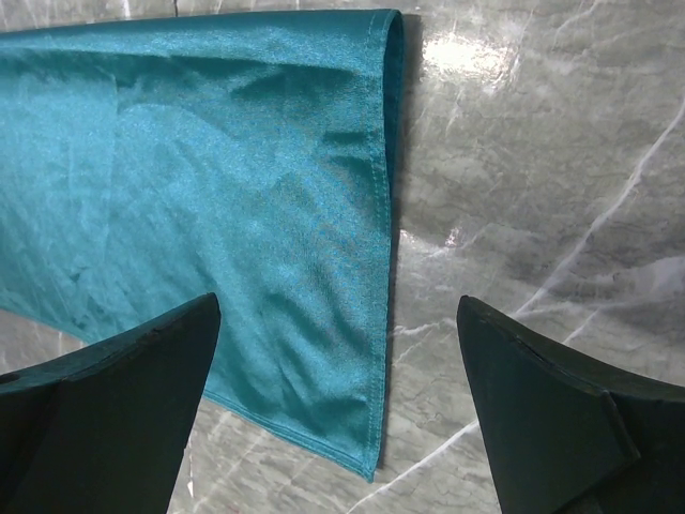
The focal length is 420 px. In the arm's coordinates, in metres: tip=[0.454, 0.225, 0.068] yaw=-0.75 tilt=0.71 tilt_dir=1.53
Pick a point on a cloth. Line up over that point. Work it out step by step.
Cloth: pixel (186, 157)
Spot straight below the gripper: (394, 262)
Error right in the picture ≈ -0.125 m
Error up in the picture ≈ 0.039 m
Picture right, in the arm's axes = (cos(yaw), sin(yaw)) = (cos(-0.75), sin(-0.75)) = (0.732, -0.682)
Picture up, in the arm's axes = (-sin(yaw), cos(yaw)) = (0.682, 0.732)
Move = error right × picture right + error up × picture up = -0.125 × (0.732, -0.682) + 0.039 × (0.682, 0.732) = (-0.065, 0.114) m
Goal = tip + move = (0.454, 0.225) + (-0.065, 0.114) = (0.389, 0.339) m
Distance to move = √((-0.065)² + 0.114²) = 0.131 m
Lined up before the move (within 0.02 m)? 0.131 ≥ 0.02, so no
